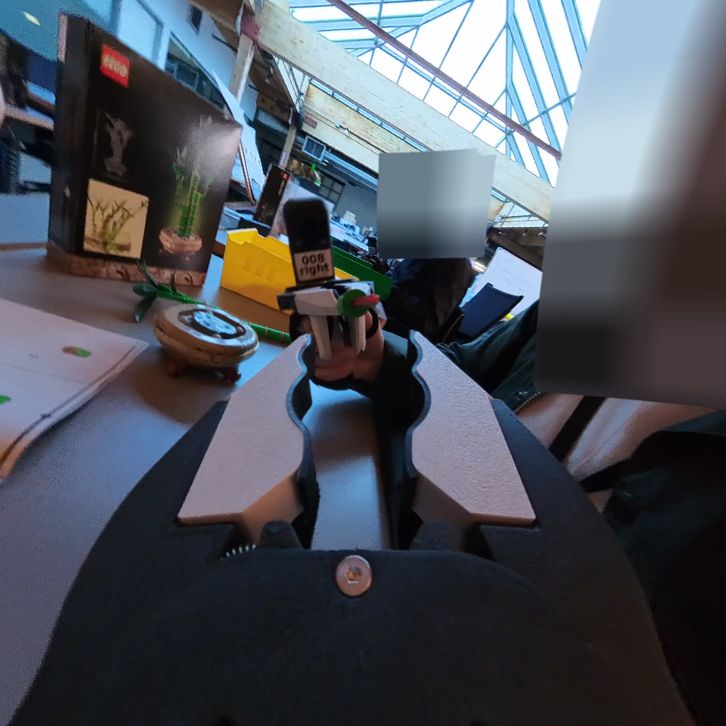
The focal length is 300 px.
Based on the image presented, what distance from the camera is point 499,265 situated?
3.848 meters

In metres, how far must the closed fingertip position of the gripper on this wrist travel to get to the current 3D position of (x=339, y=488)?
0.186

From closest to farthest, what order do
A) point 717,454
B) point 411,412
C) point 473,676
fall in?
1. point 473,676
2. point 717,454
3. point 411,412

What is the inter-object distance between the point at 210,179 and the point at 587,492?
23.77 inches

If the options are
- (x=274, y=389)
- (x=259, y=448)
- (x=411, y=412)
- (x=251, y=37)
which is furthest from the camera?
(x=251, y=37)

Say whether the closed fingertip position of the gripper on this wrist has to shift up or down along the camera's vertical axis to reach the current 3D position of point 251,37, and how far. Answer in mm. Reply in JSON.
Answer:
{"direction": "up", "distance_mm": 5190}

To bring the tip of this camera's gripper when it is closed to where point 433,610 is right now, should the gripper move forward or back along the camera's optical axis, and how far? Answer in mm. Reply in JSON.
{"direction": "back", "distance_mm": 107}

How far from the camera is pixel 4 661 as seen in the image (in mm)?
122

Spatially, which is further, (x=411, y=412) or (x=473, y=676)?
(x=411, y=412)

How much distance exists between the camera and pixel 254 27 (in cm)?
480.6

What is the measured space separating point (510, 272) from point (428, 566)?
4410mm

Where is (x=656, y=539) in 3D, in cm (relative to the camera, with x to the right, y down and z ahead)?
(18.3, 11.0, 19.0)

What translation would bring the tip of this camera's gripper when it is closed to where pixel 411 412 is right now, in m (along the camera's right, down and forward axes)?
(0.070, 0.084, 0.279)

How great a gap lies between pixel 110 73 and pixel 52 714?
511 mm

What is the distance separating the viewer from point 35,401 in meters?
0.212

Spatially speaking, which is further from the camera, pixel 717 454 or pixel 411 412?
pixel 411 412

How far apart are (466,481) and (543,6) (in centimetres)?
774.5

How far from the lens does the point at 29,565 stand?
149 millimetres

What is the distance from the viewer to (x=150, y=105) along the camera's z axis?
0.366m

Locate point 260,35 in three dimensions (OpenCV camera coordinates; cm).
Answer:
(-163.4, -522.9, 486.7)

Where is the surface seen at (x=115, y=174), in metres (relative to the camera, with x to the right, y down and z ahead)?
(-0.302, -0.230, 0.373)

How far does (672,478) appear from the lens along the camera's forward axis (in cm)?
19.9

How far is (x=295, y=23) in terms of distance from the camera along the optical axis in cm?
480.6

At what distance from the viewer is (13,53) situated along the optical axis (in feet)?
4.587

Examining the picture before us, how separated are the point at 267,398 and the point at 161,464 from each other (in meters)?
0.031

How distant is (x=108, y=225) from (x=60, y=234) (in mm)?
55

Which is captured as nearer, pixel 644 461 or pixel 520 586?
pixel 520 586
